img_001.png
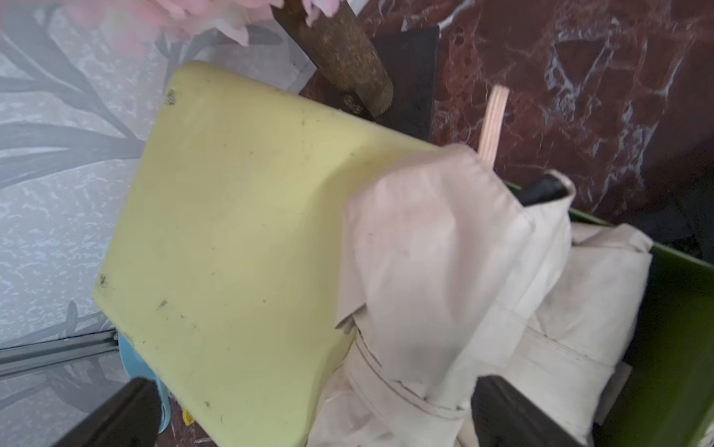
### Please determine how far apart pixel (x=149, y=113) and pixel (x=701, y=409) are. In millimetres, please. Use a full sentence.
In the real scene, pixel (x=149, y=113) and pixel (x=701, y=409) are separated by 478 millimeters, point to point.

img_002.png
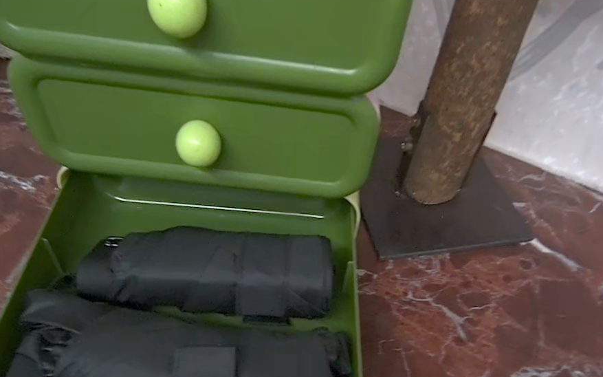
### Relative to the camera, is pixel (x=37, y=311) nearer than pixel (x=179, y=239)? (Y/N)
Y

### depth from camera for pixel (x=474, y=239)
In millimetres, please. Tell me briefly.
The depth at pixel (x=474, y=239) is 386 millimeters.

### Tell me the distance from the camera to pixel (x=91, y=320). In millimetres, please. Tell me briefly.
The range from the camera to pixel (x=91, y=320) is 243 millimeters.

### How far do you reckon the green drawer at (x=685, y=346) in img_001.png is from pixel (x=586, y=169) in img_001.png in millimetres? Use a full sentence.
The straight-line distance between the green drawer at (x=685, y=346) in img_001.png and pixel (x=586, y=169) in img_001.png is 207 millimeters.

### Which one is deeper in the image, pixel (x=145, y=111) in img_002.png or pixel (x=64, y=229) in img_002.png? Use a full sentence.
Ranking pixel (x=64, y=229) in img_002.png and pixel (x=145, y=111) in img_002.png by depth, the farther comes out as pixel (x=64, y=229) in img_002.png.

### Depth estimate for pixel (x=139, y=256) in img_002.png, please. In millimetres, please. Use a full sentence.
The photo places pixel (x=139, y=256) in img_002.png at a depth of 282 millimeters.

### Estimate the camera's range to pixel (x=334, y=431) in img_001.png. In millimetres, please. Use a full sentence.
The photo places pixel (x=334, y=431) in img_001.png at a depth of 141 millimeters.

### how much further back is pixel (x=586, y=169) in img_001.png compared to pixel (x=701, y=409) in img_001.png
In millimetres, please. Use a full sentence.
Relative to the camera, pixel (x=586, y=169) in img_001.png is deeper than pixel (x=701, y=409) in img_001.png by 187 millimeters.

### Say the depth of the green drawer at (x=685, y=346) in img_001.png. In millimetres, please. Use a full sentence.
Relative to the camera, the green drawer at (x=685, y=346) in img_001.png sits at a depth of 160 millimeters.

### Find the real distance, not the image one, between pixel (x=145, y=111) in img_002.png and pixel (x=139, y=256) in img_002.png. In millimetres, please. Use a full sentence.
Between pixel (x=145, y=111) in img_002.png and pixel (x=139, y=256) in img_002.png, the distance is 80 millimeters.

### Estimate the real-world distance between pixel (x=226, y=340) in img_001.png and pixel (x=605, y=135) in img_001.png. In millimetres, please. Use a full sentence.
Pixel (x=226, y=340) in img_001.png and pixel (x=605, y=135) in img_001.png are 358 millimeters apart.

